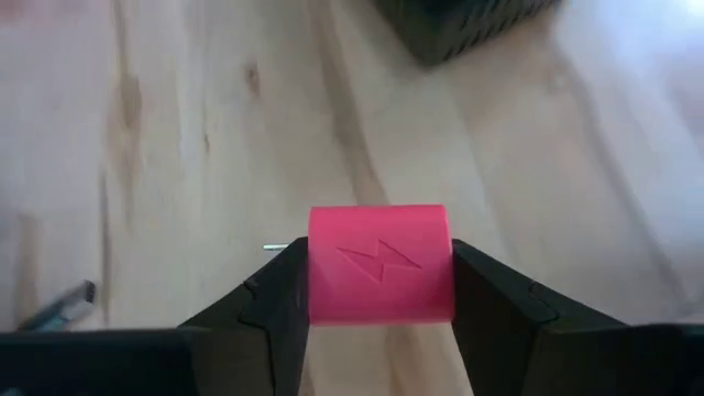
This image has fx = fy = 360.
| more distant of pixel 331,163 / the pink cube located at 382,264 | pixel 331,163 |
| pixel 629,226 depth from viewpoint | 14.2cm |
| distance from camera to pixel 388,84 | 17.3cm |
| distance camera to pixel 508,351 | 6.9cm |
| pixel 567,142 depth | 15.5cm |
